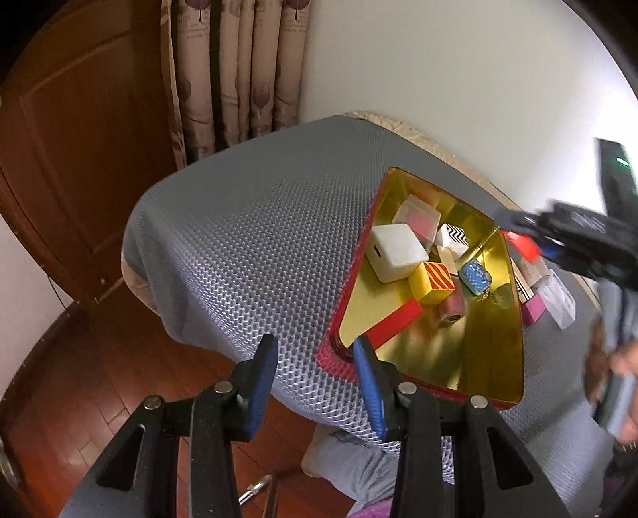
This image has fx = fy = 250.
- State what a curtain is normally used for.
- Blocking light and giving privacy
- From the camera, how far is the white cube @ (395,251)? I need it in inches. Round it.
- 8 in.
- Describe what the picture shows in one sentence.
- A gripper reaches toward a table draped in grey cloth, where an open gold-lined box holds small colourful blocks and other items, while a hand holds another device at the right.
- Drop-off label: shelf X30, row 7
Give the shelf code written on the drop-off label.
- X30
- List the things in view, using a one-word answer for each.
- Door, curtain, table, tablecloth, box, blocks, gripper, wall, floor, hand
